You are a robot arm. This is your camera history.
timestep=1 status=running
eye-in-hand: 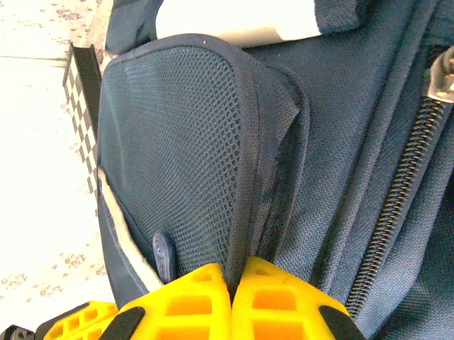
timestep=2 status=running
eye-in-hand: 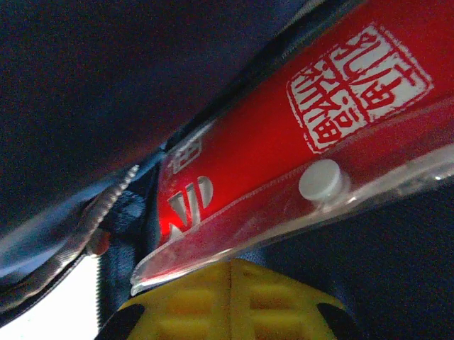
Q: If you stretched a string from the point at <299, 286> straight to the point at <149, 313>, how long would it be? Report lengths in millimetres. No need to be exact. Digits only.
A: 38
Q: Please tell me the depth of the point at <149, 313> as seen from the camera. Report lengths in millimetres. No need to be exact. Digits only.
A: 61
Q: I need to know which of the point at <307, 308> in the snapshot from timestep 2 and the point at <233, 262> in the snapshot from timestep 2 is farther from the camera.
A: point at <233, 262> in the snapshot from timestep 2
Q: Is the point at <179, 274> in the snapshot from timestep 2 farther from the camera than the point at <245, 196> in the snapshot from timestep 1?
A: yep
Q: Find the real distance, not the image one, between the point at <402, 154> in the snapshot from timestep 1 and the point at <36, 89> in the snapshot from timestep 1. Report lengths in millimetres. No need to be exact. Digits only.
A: 856
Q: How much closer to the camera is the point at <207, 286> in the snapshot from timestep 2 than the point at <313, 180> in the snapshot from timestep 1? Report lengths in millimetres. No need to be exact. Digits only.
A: 27
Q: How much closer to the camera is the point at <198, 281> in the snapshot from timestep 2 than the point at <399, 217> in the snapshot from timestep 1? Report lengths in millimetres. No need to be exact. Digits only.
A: 23
